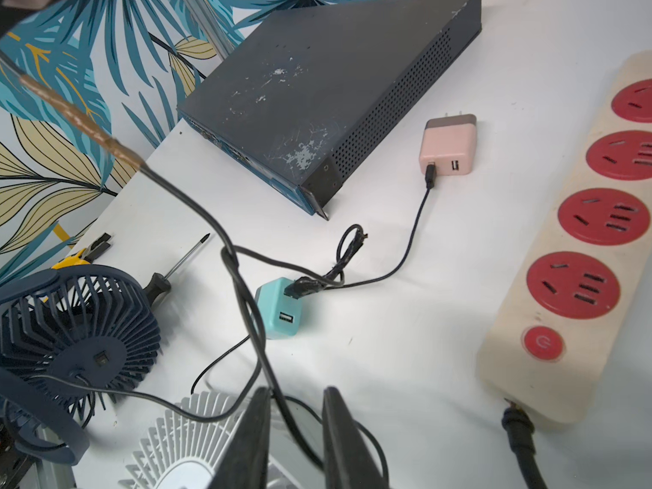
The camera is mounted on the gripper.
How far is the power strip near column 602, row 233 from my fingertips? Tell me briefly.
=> Estimated at 191 mm.
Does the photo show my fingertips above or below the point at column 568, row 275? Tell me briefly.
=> In the photo, the fingertips are below the point at column 568, row 275.
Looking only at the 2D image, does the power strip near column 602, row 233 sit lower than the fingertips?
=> No.
